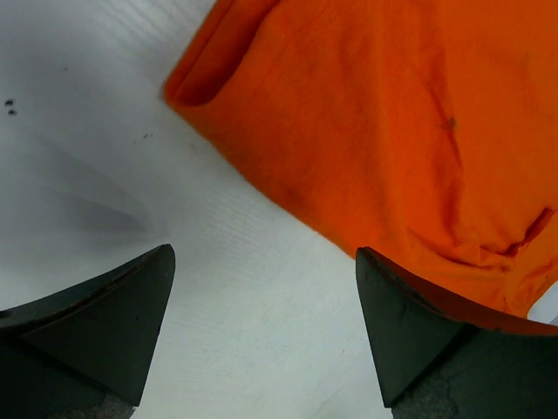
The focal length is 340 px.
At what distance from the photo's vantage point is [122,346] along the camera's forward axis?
100 mm

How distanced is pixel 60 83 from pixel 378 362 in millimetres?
141

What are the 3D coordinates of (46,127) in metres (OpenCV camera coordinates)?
(-0.078, -0.029, 0.115)

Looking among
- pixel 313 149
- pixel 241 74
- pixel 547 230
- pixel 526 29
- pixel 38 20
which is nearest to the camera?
pixel 38 20

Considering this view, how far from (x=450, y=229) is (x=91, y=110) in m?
0.261

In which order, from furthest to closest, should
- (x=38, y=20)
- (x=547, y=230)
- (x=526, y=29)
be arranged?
(x=547, y=230)
(x=526, y=29)
(x=38, y=20)

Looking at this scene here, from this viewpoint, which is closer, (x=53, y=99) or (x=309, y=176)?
(x=53, y=99)

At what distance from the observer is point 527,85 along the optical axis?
0.740ft

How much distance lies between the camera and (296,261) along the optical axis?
211 mm

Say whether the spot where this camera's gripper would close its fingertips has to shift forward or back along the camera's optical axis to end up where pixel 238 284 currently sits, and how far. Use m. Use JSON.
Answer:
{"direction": "forward", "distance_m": 0.048}

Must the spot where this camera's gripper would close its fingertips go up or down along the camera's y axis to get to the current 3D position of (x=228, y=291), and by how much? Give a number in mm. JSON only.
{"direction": "down", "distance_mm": 28}

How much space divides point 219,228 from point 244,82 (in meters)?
0.072

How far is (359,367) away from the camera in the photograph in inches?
13.75

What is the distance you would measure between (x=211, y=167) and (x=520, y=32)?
0.195 m

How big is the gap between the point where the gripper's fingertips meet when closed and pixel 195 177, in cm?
4.5

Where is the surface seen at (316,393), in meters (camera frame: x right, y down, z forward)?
(0.039, 0.176, 0.334)

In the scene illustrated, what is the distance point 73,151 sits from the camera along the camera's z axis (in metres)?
0.123

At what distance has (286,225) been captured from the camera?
7.51 inches

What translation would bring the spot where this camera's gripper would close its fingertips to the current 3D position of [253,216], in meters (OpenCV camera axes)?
(-0.007, -0.015, 0.027)

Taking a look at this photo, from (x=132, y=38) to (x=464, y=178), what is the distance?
227 millimetres

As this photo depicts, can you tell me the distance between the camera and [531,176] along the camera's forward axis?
297 millimetres

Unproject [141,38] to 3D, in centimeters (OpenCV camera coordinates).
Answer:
(-4.6, -5.9, 11.5)

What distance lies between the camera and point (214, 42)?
12.3 cm

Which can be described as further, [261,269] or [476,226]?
[476,226]

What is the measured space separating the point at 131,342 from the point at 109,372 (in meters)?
0.014

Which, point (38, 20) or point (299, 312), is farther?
point (299, 312)

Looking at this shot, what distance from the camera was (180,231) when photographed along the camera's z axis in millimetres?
162
